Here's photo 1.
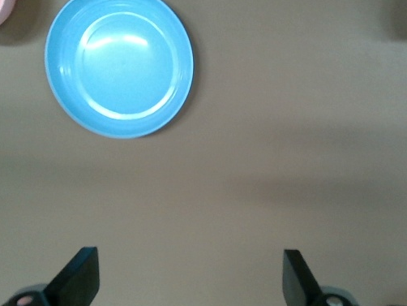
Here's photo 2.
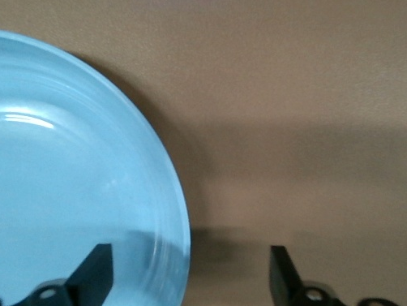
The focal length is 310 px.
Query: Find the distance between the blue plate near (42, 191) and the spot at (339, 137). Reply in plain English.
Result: A straight line from the blue plate near (42, 191) to the spot at (339, 137) would be 15.6 centimeters long.
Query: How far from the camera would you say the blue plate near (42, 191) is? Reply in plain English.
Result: Measured from the camera, the blue plate near (42, 191) is 16.5 centimeters away.
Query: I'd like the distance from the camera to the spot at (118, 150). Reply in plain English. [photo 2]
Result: The image puts the spot at (118, 150) at a depth of 15.6 centimeters.
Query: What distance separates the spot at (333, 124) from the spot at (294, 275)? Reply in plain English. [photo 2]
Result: Measured point to point, the spot at (333, 124) and the spot at (294, 275) are 7.9 centimeters apart.
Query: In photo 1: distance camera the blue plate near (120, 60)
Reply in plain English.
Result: The estimated depth of the blue plate near (120, 60) from the camera is 43.0 centimeters.
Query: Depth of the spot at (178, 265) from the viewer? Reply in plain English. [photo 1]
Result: The spot at (178, 265) sits 51.6 centimeters from the camera.
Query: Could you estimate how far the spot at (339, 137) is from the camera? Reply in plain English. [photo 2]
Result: The scene depth at the spot at (339, 137) is 16.0 centimeters.
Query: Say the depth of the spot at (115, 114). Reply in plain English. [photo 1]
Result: The camera's distance to the spot at (115, 114) comes out to 45.0 centimeters.
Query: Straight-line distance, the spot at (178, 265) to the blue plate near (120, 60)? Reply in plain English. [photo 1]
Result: The direct distance between the spot at (178, 265) and the blue plate near (120, 60) works out to 32.8 centimeters.
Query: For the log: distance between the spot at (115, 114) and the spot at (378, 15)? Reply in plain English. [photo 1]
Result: Straight-line distance, the spot at (115, 114) to the spot at (378, 15): 38.4 centimeters.
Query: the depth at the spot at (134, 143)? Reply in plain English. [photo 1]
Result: The distance from the camera to the spot at (134, 143) is 46.7 centimeters.
